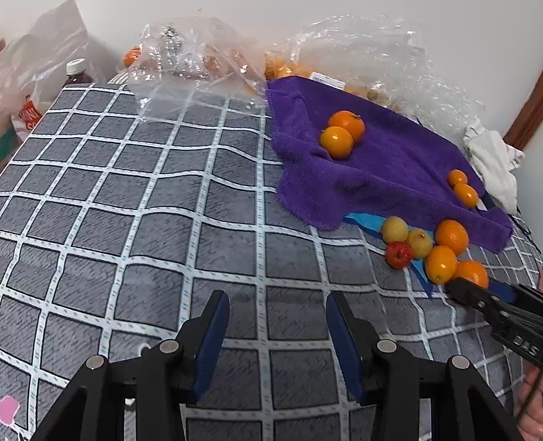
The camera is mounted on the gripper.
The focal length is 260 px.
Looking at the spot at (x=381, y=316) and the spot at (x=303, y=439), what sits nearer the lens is the spot at (x=303, y=439).
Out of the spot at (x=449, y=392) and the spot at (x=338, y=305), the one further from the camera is the spot at (x=338, y=305).
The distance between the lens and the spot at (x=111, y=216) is 5.9 inches.
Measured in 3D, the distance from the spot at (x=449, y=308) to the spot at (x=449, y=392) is 6.7 inches.
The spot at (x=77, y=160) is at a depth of 6.7 inches.
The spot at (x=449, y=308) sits 7.0 inches from the camera.
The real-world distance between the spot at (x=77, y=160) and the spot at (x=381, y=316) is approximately 10.5 inches.
